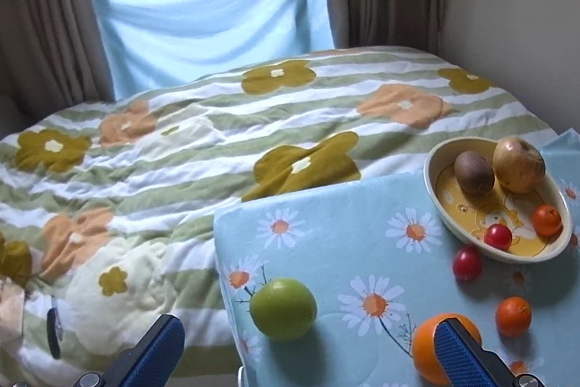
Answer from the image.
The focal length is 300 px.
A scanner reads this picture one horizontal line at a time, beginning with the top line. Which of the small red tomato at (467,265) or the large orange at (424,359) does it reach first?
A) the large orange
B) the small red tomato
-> B
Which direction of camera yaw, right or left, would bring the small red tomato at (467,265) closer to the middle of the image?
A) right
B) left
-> A
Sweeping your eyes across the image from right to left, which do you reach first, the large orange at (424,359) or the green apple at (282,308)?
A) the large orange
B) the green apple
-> A
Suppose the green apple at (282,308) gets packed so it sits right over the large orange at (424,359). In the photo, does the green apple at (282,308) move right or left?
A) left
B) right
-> B
